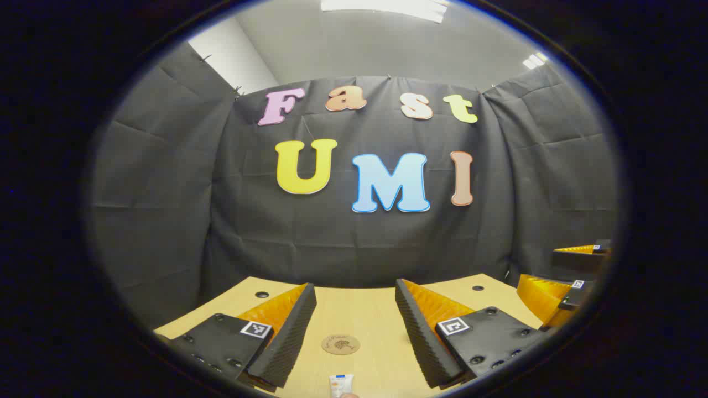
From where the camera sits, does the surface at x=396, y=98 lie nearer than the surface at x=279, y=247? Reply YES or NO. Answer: NO
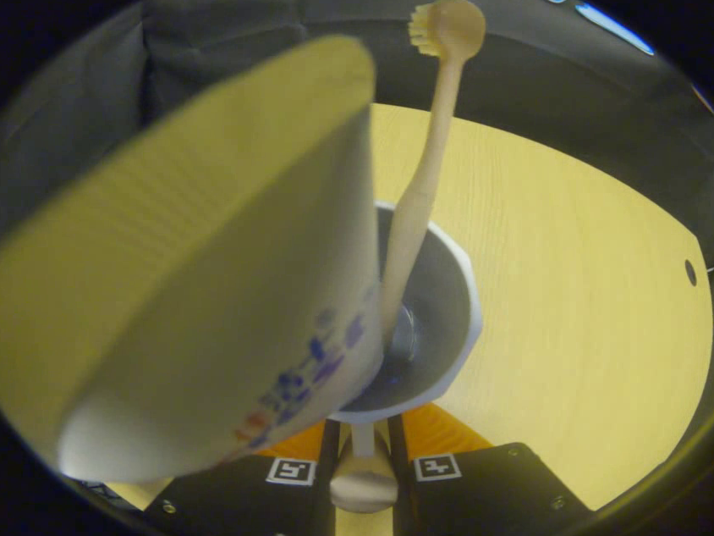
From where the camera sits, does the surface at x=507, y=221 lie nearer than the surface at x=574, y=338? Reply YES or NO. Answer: NO
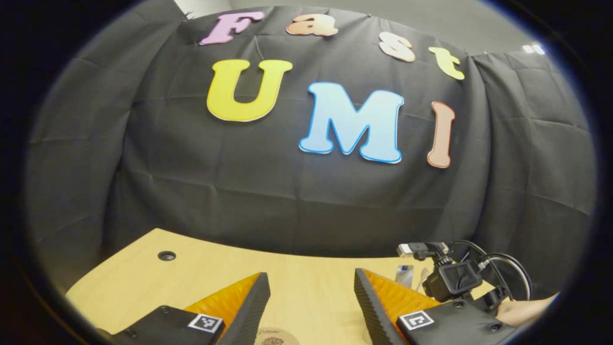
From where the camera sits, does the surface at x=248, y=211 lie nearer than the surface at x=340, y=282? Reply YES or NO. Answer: NO
